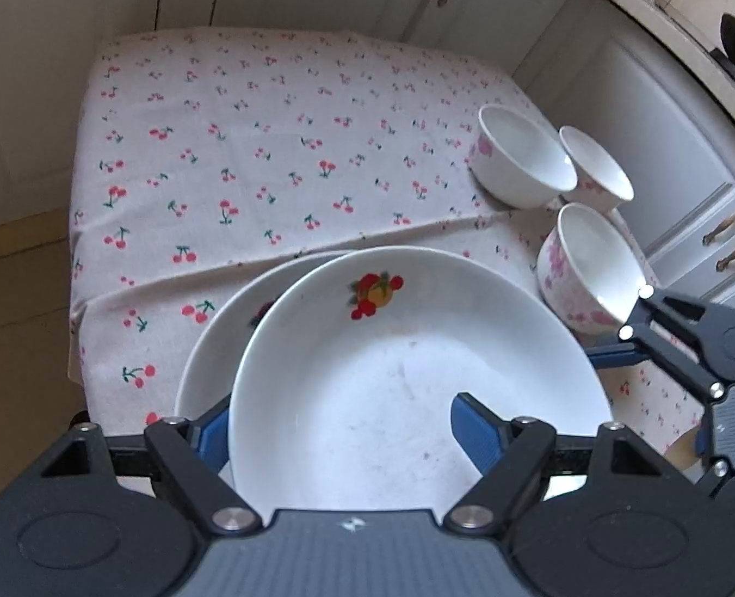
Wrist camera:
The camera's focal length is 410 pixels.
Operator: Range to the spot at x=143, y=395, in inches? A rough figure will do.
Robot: 7 in
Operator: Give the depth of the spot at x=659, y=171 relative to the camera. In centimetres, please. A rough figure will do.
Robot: 66 cm
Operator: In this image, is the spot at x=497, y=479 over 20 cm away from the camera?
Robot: No
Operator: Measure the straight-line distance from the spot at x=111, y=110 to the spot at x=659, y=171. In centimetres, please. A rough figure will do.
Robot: 92 cm
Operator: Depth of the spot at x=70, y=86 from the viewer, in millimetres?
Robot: 436 mm
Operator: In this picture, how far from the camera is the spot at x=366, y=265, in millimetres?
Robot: 171 mm
